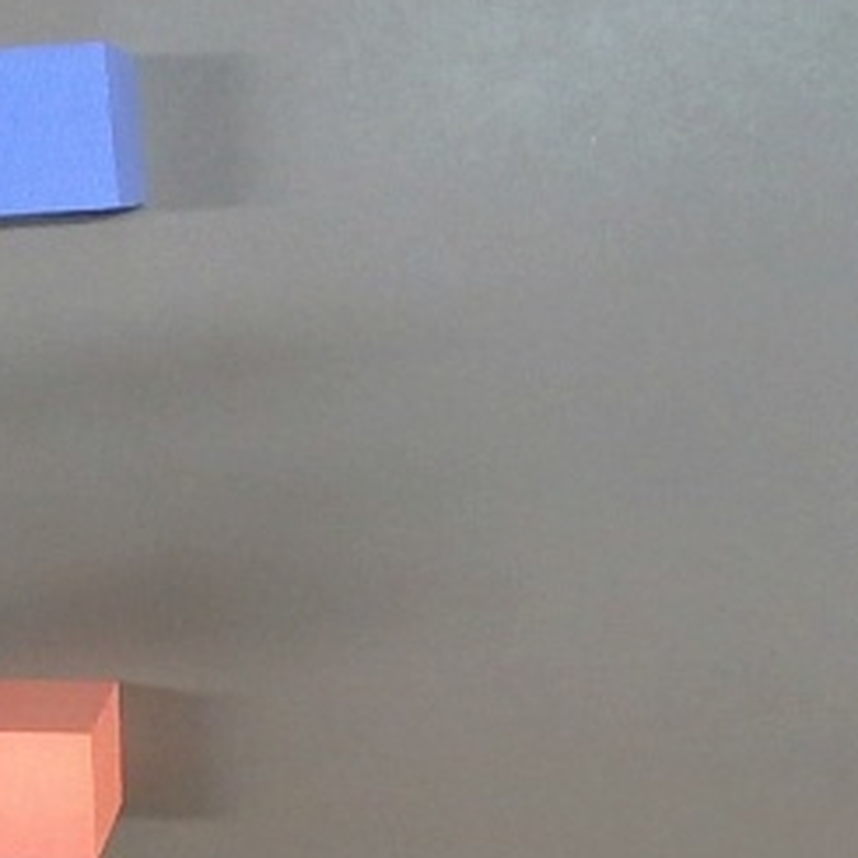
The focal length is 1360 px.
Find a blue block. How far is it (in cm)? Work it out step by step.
Location: (43, 113)
Edges: (39, 45), (49, 213)
Apparent size = √((49 - 39)² + (213 - 45)²) = 168 px
Real size ≈ 6.0 cm
Depth = focal length · real size / apparent size = 1360 · 6.0 / 168 = 48.6 cm
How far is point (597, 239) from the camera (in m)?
0.558
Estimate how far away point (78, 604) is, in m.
0.602
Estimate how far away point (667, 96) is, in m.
0.544
